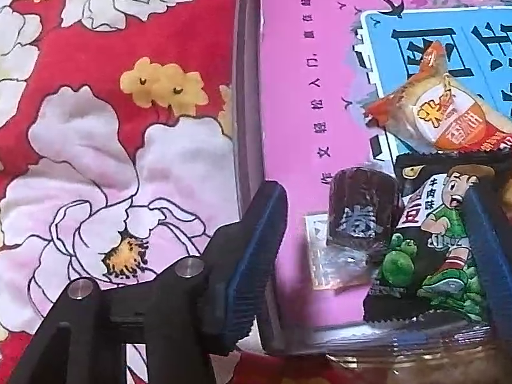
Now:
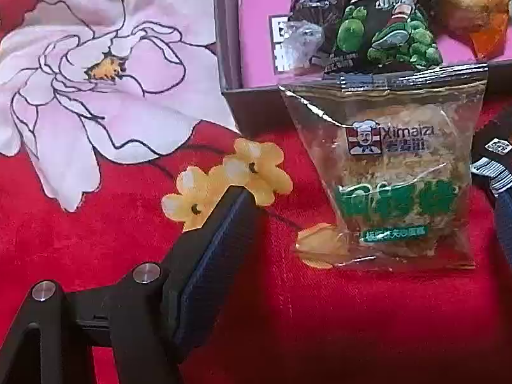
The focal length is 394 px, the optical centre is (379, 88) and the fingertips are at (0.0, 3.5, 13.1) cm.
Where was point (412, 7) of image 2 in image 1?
[468, 251]
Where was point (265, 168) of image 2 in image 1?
out of view
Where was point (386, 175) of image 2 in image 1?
out of view
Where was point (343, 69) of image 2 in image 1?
[392, 303]
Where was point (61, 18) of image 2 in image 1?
[68, 175]
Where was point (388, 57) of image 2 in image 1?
[440, 300]
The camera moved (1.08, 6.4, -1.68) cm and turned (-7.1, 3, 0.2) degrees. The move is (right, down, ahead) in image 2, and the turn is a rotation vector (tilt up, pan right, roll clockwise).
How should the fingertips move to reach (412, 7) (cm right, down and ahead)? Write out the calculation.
Same point in image 1: (468, 251)
Lens distortion: large, but it mostly cancels out here
Corrected for the turn = (468, 251) rotated by (7.1, -3, -0.2) degrees = (444, 195)
Shift in y = 195 − 7 = 188 px
Pixels from centre = 195 − 88 = 107 px
Depth = (focal length × move down − pixels from centre × move ahead) / shift = (394 × 6.4 − 107 × (-1.68)) / 188 = (2521.6 − (-179.76)) / 188 = 2701.36 / 188 = 14.4 cm
Right of the camera = (x − centre x) × depth / focal length = (412 − 379) × 14.4 / 394 = 1.2 cm
Down from the camera = (y − centre y) × depth / focal length = (7 − 88) × 14.4 / 394 = -3.0 cm
Offset = (right, down, depth) − fingertips = (1.2, -3.0, 14.4) − (0.0, 3.5, 13.1) = (1.2, -6.5, 1.3) cm
Between the fingers? no
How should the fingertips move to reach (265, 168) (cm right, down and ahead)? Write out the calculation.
Same point in image 1: out of view, so can't triangulate
Depth ≈ 12.7 cm
Right of the camera ≈ -3.8 cm
Down from the camera ≈ 2.7 cm
Offset = (right, down, depth) − fingertips = (-3.8, 2.7, 12.7) − (0.0, 3.5, 13.1) = (-3.8, -0.8, -0.4) cm
Between the fingers? maybe
